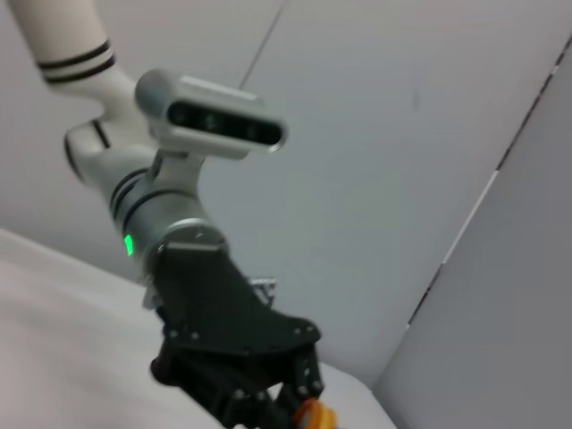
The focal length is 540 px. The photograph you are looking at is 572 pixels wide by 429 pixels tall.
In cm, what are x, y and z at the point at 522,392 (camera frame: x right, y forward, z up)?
(31.8, 75.6, -24.5)

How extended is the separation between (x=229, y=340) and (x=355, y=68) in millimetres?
618

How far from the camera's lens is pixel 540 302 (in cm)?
78.6

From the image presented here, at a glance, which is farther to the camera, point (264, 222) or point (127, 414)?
point (264, 222)

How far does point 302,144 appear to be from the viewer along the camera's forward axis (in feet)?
2.783

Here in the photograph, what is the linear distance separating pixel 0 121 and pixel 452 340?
2.505ft

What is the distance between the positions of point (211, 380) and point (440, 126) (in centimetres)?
69.7

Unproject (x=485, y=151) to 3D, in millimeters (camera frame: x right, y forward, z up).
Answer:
(323, 910, 107)

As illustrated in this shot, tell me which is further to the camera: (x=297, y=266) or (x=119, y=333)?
(x=297, y=266)

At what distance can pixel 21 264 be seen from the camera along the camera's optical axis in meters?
0.683

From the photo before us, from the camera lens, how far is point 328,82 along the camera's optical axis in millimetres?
830

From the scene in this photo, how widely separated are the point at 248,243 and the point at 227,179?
4.39 inches

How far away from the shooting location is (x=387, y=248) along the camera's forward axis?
922mm

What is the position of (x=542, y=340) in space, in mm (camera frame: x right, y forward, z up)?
(348, 760, -174)

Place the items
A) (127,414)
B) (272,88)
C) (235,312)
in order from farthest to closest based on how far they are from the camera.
(272,88) > (127,414) > (235,312)

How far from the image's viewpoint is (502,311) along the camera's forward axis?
83.5 cm

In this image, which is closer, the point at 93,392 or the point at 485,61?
the point at 93,392

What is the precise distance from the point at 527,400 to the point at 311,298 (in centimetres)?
35.6

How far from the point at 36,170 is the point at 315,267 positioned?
45.3cm

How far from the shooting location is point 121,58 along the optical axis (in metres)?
0.768

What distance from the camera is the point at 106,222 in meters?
0.824

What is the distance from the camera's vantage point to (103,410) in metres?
0.494

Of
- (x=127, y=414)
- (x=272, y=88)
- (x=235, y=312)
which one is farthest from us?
(x=272, y=88)
